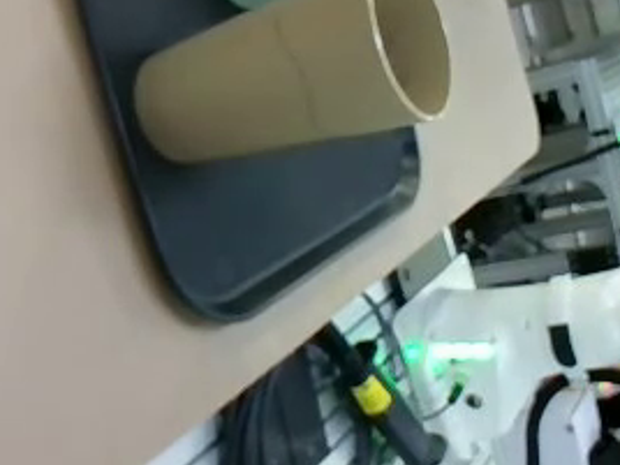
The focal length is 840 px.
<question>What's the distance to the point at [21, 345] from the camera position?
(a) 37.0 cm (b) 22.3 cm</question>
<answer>a</answer>
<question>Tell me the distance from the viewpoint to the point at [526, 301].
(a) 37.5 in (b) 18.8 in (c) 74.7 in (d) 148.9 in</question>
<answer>a</answer>
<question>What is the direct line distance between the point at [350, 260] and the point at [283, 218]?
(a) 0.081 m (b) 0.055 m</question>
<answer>a</answer>
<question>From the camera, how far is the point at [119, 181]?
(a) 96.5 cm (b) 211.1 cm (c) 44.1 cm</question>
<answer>c</answer>
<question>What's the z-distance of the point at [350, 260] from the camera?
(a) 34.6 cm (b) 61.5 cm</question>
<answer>b</answer>
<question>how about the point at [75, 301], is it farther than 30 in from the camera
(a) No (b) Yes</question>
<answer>a</answer>
